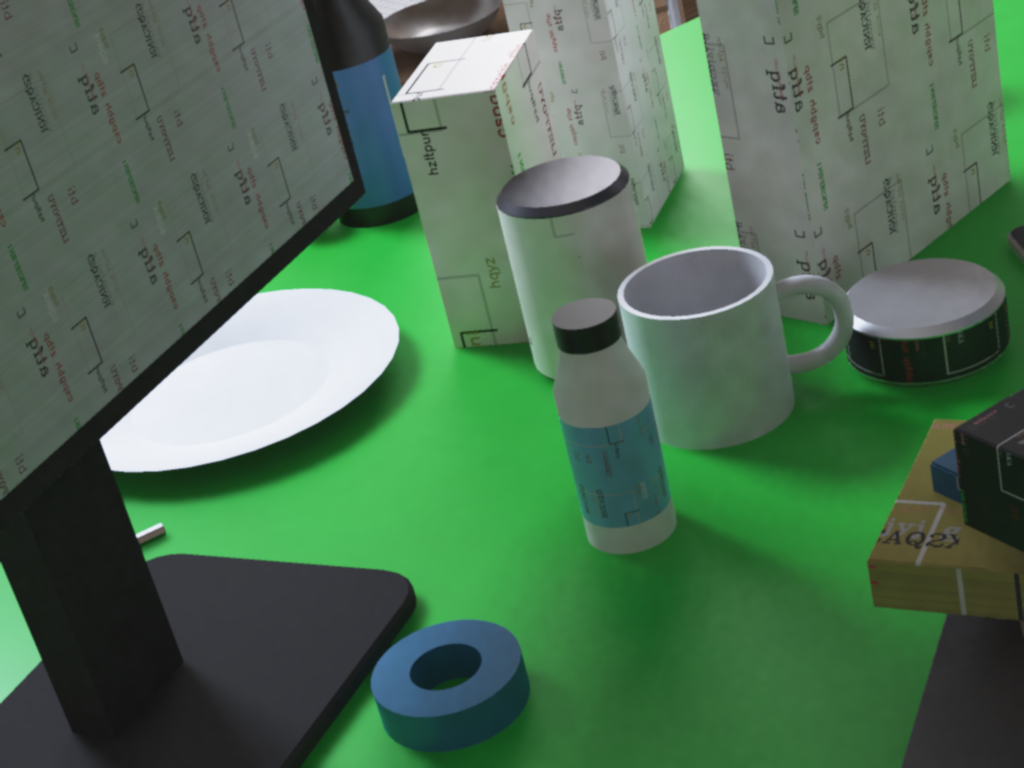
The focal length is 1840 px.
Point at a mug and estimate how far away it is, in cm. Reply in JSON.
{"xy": [723, 350], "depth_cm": 90.8}
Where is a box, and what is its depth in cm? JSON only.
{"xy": [465, 165], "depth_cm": 103.4}
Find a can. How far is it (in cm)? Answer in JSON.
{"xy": [568, 241], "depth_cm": 97.6}
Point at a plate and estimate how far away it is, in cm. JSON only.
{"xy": [258, 380], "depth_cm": 111.1}
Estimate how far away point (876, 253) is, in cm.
104.3
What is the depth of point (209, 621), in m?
0.879
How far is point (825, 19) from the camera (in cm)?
96.7
